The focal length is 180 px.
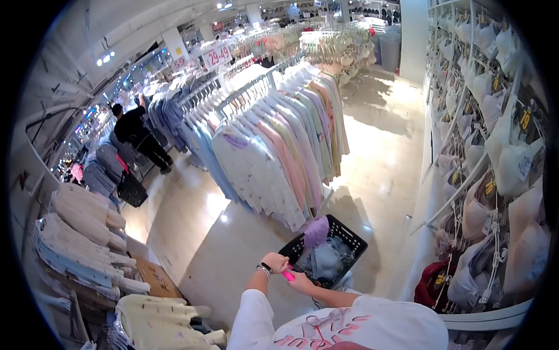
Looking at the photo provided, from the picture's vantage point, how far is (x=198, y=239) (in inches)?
70.31

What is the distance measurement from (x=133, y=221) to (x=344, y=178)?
3006mm

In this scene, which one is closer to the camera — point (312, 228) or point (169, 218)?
point (312, 228)

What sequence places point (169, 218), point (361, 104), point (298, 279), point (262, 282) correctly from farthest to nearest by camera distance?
point (361, 104) > point (169, 218) > point (298, 279) > point (262, 282)

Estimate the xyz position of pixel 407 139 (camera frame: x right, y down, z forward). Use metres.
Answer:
(1.647, -0.545, 1.912)

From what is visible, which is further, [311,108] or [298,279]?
[311,108]

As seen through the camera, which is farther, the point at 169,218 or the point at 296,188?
the point at 169,218

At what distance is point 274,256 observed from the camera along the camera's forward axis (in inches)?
25.42

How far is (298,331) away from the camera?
11.48 inches

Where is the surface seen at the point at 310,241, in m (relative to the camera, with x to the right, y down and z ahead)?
(0.179, 0.398, 1.134)

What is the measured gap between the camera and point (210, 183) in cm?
209.7

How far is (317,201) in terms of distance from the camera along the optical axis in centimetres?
111.6

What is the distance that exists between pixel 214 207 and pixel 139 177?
78.64 inches

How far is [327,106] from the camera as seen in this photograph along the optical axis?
3.111 ft

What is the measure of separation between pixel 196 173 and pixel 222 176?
4.613 ft

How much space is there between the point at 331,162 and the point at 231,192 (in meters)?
0.710

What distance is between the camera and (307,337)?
0.249 metres

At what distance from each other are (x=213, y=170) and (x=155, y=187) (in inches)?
78.45

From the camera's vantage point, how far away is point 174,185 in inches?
88.55

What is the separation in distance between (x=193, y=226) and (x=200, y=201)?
0.318 metres

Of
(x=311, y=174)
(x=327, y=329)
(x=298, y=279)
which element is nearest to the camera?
(x=327, y=329)

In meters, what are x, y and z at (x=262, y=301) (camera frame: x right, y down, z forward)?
(-0.056, 0.322, 0.399)

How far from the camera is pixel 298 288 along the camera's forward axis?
1.771 ft
